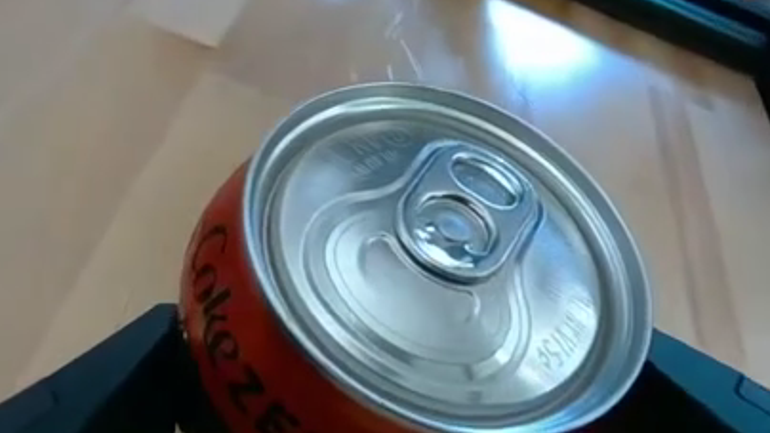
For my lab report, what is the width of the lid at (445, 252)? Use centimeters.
About 5.5 cm.
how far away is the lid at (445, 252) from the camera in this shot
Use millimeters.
About 81 mm.
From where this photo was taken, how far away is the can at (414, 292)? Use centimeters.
About 7.8 cm.
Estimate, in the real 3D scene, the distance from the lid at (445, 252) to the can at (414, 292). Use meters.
About 0.007 m.
